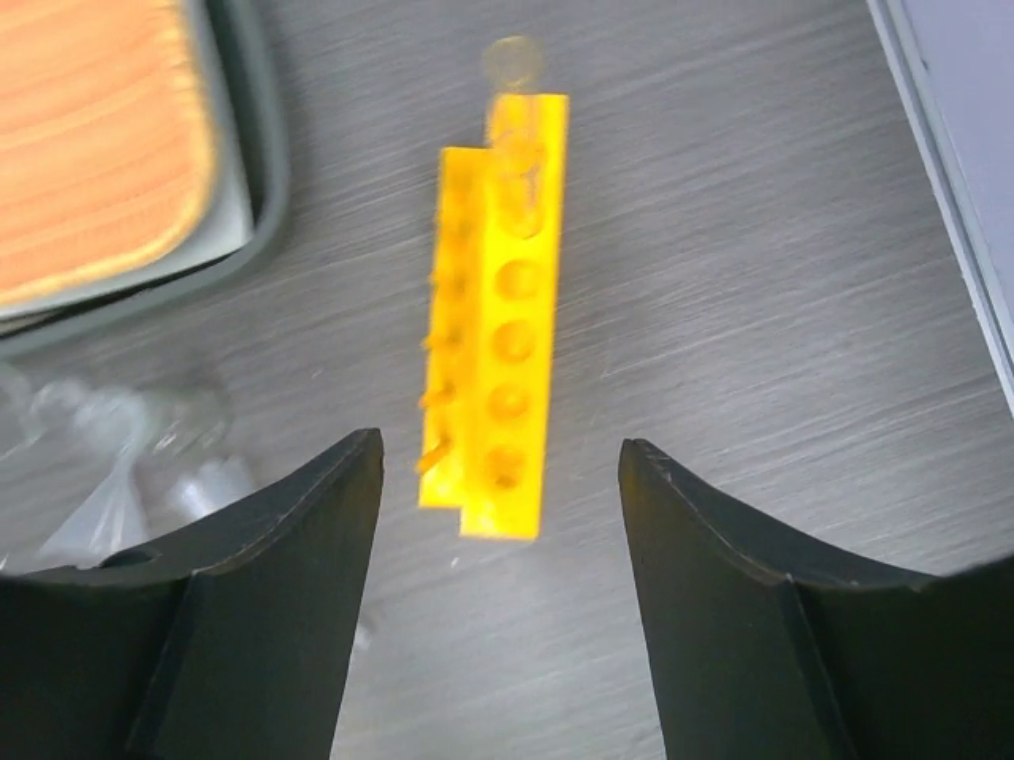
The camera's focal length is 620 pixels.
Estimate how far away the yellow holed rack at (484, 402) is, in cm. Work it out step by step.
Real size ≈ 23.1 cm
Edge pixels: (474, 534), (509, 89)
Size in pixels = √((509 − 474)² + (534 − 89)²) = 446 px
Distance from the camera = focal length × real size ÷ size in pixels = 620 × 23.1 ÷ 446 = 32.1 cm
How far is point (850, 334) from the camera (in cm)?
40.2
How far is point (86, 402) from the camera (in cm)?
32.3
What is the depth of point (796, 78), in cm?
40.9
